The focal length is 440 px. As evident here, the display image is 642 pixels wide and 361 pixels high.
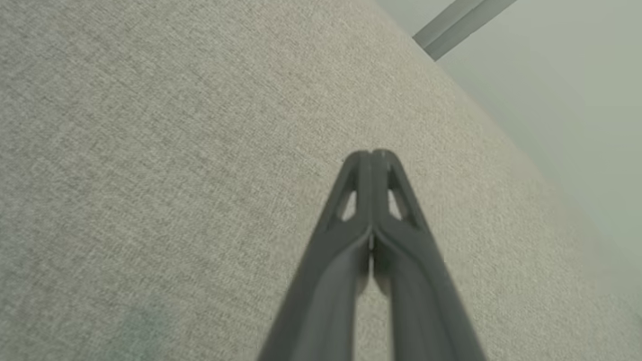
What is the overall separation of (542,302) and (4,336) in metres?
0.31

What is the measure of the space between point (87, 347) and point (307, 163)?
11.7 cm

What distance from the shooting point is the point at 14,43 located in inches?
5.94

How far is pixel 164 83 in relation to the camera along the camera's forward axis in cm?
18.2

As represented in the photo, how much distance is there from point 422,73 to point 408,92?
48 mm

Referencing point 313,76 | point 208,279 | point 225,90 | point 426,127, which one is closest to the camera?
point 208,279

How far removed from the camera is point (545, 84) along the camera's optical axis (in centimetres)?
71.0

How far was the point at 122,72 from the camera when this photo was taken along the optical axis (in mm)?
172

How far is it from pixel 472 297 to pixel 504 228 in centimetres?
9.0

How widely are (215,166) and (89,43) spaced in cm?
6.6

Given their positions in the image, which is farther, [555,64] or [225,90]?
[555,64]

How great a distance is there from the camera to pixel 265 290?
17.4 centimetres

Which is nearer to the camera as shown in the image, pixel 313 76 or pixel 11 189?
pixel 11 189

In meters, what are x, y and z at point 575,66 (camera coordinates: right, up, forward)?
(0.416, 0.186, 0.669)

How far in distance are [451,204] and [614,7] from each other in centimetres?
53.0

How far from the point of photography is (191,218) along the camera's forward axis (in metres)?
0.17

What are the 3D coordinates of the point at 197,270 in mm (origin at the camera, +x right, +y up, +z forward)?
(-43, -31, 161)

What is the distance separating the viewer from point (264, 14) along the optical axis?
0.25m

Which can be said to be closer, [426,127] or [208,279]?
[208,279]

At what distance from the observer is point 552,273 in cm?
34.5

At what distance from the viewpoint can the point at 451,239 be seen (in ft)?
0.88

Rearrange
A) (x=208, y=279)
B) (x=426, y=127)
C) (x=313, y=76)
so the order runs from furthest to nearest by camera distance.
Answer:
(x=426, y=127) → (x=313, y=76) → (x=208, y=279)

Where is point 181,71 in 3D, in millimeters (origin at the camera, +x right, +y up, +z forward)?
(-60, 47, 190)
